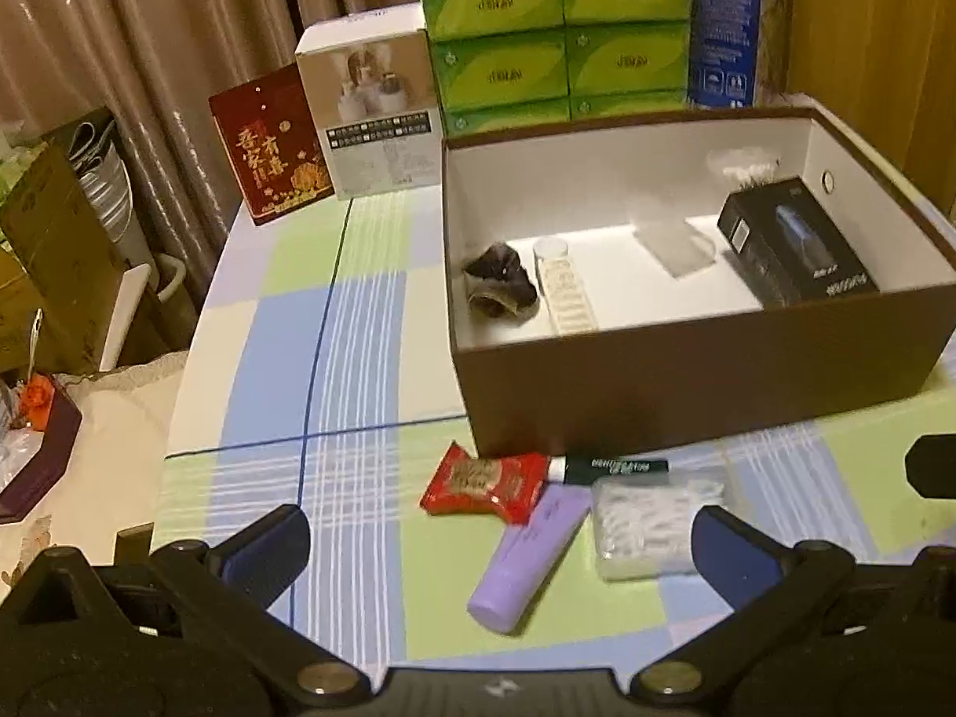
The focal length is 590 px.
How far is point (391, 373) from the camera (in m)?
0.444
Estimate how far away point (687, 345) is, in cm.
29.5
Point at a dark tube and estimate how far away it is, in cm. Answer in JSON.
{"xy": [611, 466], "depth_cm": 35.6}
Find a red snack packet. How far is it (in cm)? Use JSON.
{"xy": [484, 485], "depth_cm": 34.0}
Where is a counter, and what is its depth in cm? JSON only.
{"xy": [356, 308], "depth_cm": 49.8}
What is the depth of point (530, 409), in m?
0.325
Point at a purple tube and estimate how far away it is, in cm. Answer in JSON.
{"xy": [527, 560], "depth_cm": 30.8}
